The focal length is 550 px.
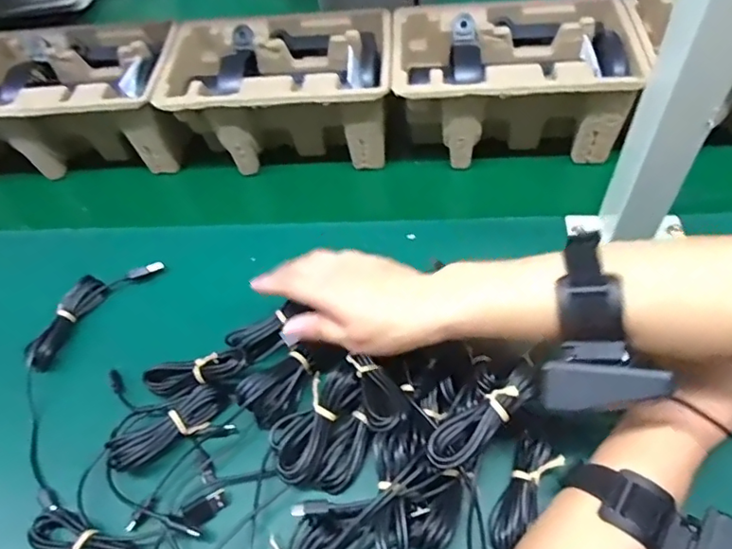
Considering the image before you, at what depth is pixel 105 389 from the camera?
0.470m

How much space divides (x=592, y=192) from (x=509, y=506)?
1.110ft

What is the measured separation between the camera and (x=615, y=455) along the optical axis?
1.175 feet

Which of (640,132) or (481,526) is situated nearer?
(481,526)

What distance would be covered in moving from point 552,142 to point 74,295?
0.497 metres

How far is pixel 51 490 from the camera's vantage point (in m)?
0.414

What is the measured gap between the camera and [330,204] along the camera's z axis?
609mm

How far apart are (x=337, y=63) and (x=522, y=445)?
0.426 m

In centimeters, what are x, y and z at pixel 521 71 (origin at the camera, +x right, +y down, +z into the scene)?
(13.9, -18.2, 48.8)

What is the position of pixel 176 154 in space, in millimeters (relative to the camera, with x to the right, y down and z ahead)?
(-205, -130, 598)

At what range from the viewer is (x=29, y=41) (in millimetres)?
608

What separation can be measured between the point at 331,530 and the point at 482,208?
0.368 meters

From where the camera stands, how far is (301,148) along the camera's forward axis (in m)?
0.602

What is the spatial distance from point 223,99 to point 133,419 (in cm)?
29.3

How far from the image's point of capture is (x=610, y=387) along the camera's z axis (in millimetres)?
320

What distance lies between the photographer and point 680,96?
376 mm

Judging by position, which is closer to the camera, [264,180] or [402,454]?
[402,454]

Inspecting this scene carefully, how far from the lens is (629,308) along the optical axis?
1.010 ft

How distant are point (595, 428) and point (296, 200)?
377 millimetres

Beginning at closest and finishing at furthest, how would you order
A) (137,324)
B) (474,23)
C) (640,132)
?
(640,132), (137,324), (474,23)

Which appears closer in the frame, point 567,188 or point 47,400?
point 47,400

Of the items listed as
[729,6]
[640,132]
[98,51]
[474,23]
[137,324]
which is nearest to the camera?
[729,6]

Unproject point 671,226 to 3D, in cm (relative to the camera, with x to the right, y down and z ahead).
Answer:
(27.5, -4.3, 49.1)
